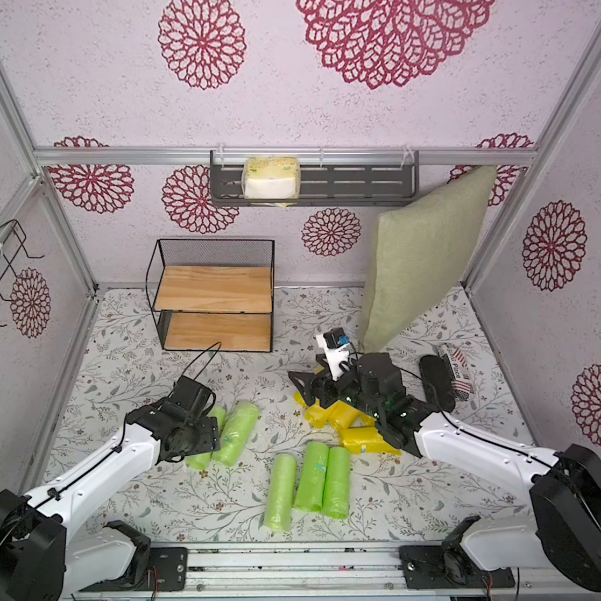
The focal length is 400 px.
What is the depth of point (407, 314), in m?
0.983
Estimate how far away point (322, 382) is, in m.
0.728
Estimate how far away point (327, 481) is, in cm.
83.1
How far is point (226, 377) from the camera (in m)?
1.031
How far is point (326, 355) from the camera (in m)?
0.738
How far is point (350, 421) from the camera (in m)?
0.911
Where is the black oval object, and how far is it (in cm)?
(440, 367), 102.4 cm
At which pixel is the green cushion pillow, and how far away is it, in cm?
(424, 244), 85.9 cm
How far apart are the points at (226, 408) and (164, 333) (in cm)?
27.1
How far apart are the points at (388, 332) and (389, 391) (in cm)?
41.6
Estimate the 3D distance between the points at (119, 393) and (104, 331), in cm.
21.3
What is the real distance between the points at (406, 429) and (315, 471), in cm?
28.0
